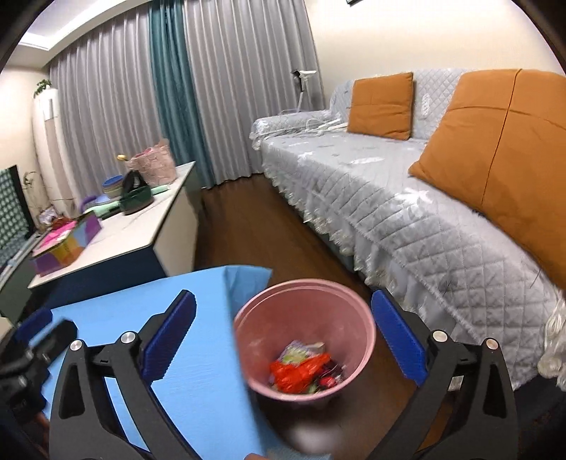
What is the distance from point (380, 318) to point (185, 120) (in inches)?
90.78

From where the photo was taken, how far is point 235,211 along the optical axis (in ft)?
5.083

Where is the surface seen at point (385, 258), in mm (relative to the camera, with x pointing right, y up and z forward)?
(257, -64, 499)

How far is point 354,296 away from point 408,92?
110.5cm

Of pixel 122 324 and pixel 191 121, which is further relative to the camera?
pixel 191 121

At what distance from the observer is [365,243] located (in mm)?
562

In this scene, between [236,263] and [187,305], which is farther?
[236,263]

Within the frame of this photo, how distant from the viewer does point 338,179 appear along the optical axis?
25.02 inches

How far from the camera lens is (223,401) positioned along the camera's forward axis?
8.41 inches

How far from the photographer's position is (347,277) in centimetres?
80.3

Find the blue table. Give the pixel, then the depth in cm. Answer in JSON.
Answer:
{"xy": [198, 372], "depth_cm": 25.5}

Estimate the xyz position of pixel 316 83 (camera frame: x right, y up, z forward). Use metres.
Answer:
(0.361, 1.611, 1.931)

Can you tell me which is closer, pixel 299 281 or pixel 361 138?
pixel 299 281

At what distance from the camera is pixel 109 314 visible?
0.361m

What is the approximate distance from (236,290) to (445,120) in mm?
643

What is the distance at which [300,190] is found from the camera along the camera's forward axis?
0.982 metres

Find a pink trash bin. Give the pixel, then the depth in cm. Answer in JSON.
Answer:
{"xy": [304, 336], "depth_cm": 50.3}

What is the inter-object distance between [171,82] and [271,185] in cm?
150.1

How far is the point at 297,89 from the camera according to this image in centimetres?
196.2
